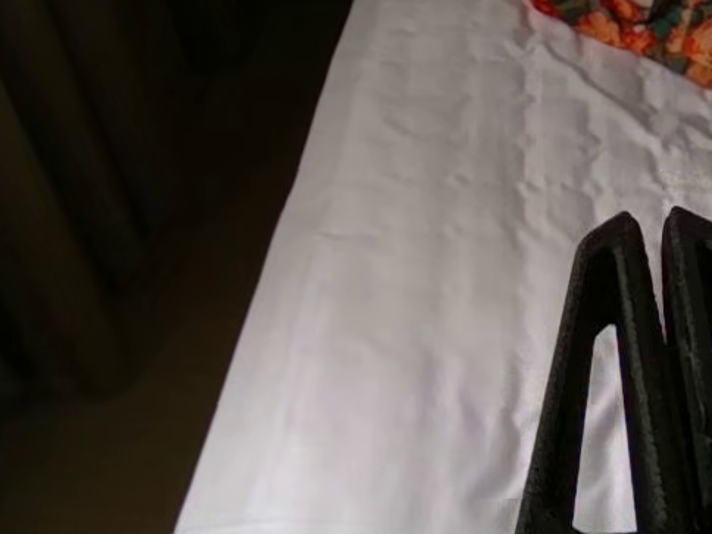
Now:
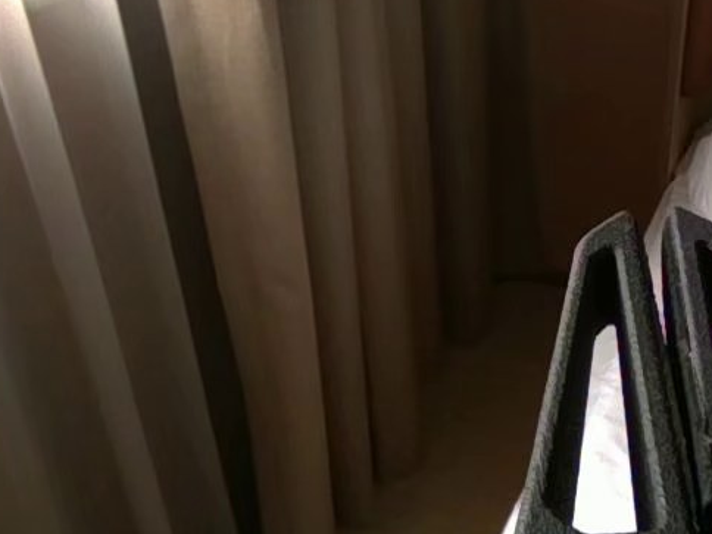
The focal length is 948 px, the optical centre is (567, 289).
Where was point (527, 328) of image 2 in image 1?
[294, 47]
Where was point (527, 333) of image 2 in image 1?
[294, 51]
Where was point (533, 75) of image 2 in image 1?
out of view
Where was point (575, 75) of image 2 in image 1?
out of view
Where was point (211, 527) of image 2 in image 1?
out of view
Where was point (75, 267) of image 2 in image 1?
out of view
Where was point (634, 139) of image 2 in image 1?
out of view
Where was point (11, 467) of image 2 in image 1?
out of view
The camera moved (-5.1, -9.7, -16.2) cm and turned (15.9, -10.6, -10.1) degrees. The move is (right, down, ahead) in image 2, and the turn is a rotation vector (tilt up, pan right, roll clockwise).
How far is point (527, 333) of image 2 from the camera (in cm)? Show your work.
In image 1: (294, 51)
Lens distortion: small
Corrected for the turn = (294, 51) rotated by (-15.9, 10.6, 10.1) degrees = (503, 295)
Disparity in y = 295 − 333 = -38 px
Pixels from centre = 295 − 289 = 6 px
Depth = (focal length × move down − pixels from centre × move ahead) / disparity = (948 × (-9.7) − 6 × (-16.2)) / (-38) = (-9195.6 − (-97.2)) / (-38) = -9098.4 / (-38) = 239.4 cm
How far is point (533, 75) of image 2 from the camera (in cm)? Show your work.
In image 1: out of view, so can't triangulate
Depth ≈ 222.9 cm
